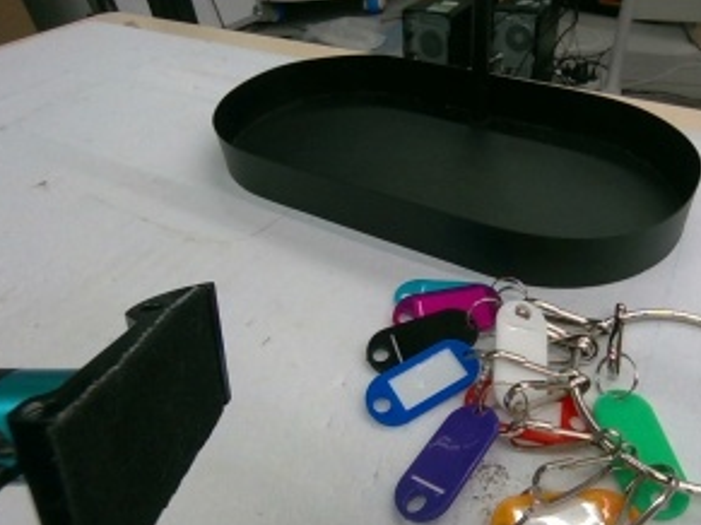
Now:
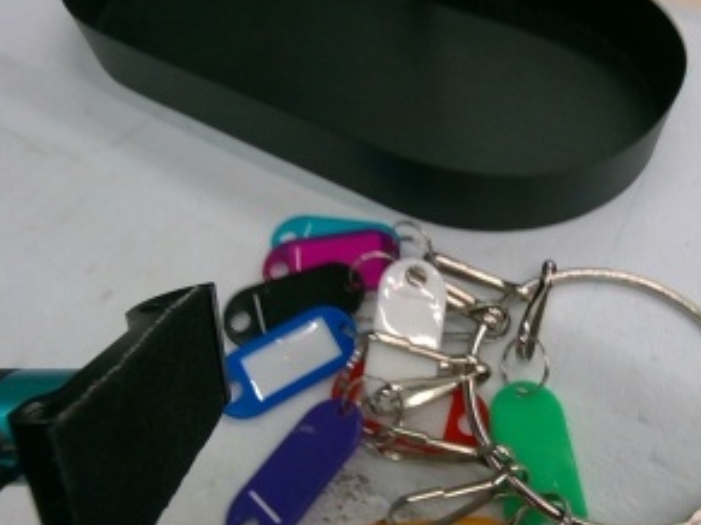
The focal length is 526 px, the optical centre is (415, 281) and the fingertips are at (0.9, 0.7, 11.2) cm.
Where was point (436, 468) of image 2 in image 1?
[558, 456]
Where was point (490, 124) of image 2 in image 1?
[550, 211]
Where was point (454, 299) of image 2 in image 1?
[550, 332]
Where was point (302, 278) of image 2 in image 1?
[425, 321]
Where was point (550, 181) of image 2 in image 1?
[614, 243]
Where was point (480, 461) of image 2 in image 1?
[596, 445]
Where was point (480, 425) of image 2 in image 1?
[590, 417]
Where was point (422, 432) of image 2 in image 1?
[547, 422]
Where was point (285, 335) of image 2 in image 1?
[419, 363]
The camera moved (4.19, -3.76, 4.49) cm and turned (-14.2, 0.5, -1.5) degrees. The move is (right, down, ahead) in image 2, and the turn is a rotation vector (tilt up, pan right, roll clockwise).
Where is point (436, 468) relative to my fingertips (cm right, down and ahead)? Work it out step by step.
Match in image 1: (558, 456)
Lens distortion: small
With the camera's turn undone = (558, 456) rotated by (14.2, -0.5, 1.5) degrees = (543, 323)
Disparity in y = 323 − 468 = -145 px
Pixels from centre = 323 − 281 = 42 px
Depth = (focal length × move down − pixels from centre × move ahead) / disparity = (526 × (-3.76) − 42 × 4.49) / (-145) = (-1977.76 − 188.58) / (-145) = -2166.34 / (-145) = 14.9 cm
Right of the camera = (x − centre x) × depth / focal length = (436 − 415) × 14.9 / 526 = 0.6 cm
Down from the camera = (y − centre y) × depth / focal length = (468 − 281) × 14.9 / 526 = 5.3 cm
From the fingertips = (right, down, depth) − fingertips = (0.6, 5.3, 14.9) − (0.9, 0.7, 11.2) = (-0.3, 4.6, 3.7) cm
Between the fingers? no
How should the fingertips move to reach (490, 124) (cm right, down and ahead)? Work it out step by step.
Match in image 1: (550, 211)
Lens distortion: small
With the camera's turn undone = (550, 211) rotated by (14.2, -0.5, 1.5) degrees = (558, 75)
Disparity in x = 558 − 490 = 68 px
Pixels from centre = 558 − 415 = 143 px
Depth = (focal length × move right − pixels from centre × move ahead) / disparity = (526 × 4.19 − 143 × 4.49) / 68 = (2203.94 − 642.07) / 68 = 1561.87 / 68 = 23.0 cm
Right of the camera = (x − centre x) × depth / focal length = (490 − 415) × 23.0 / 526 = 3.3 cm
Down from the camera = (y − centre y) × depth / focal length = (124 − 281) × 23.0 / 526 = -6.9 cm
From the fingertips = (right, down, depth) − fingertips = (3.3, -6.9, 23.0) − (0.9, 0.7, 11.2) = (2.4, -7.6, 11.8) cm
Between the fingers? no
